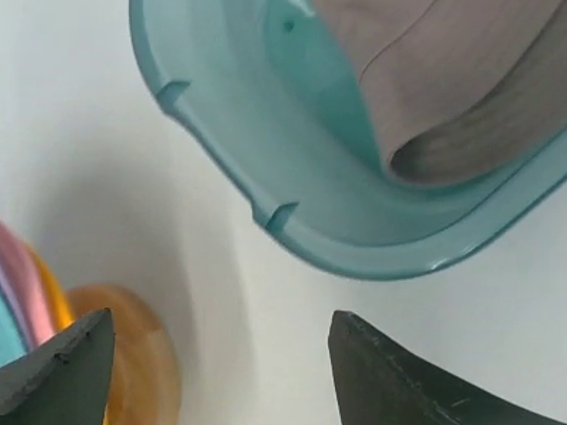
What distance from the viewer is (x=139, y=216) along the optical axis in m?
0.446

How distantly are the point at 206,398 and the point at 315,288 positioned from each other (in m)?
0.127

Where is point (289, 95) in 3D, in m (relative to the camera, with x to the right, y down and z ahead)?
(0.002, -0.074, 0.363)

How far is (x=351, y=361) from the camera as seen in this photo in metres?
0.128

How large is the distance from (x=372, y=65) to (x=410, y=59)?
20mm

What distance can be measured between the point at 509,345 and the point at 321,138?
0.512 feet

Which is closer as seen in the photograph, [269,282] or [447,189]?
[447,189]

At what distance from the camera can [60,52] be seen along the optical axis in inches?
19.77

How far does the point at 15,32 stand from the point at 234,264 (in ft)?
1.119

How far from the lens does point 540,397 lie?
30.1 centimetres

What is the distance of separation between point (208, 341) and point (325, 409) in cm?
10.0

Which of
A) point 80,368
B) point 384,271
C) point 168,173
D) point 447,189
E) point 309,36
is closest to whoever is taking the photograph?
point 80,368

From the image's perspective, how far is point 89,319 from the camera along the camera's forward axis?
0.433 ft

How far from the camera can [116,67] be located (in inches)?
18.34

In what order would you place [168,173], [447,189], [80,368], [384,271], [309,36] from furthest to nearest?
[168,173]
[309,36]
[447,189]
[384,271]
[80,368]

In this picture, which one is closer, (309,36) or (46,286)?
(46,286)

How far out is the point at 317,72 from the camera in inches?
13.99

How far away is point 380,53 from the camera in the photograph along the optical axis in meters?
0.305

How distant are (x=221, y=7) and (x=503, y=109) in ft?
0.571

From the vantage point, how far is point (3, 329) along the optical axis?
27.8 cm

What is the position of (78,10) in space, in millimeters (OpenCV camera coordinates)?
(-183, -179, 491)

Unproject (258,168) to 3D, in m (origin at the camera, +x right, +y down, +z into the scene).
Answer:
(-0.015, -0.024, 0.299)
